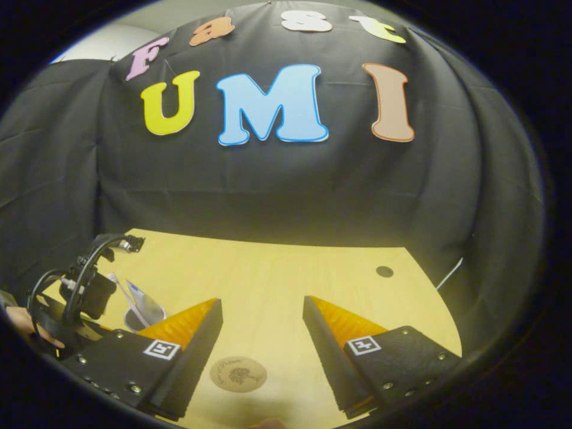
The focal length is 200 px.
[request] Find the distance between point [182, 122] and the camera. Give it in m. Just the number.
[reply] 0.55
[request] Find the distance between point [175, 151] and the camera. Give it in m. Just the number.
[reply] 0.58
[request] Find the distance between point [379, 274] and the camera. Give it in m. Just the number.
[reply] 0.44
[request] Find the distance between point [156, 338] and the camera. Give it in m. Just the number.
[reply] 0.06
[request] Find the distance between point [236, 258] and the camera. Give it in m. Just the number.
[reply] 0.51
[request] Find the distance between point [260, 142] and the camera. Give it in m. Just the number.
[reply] 0.53
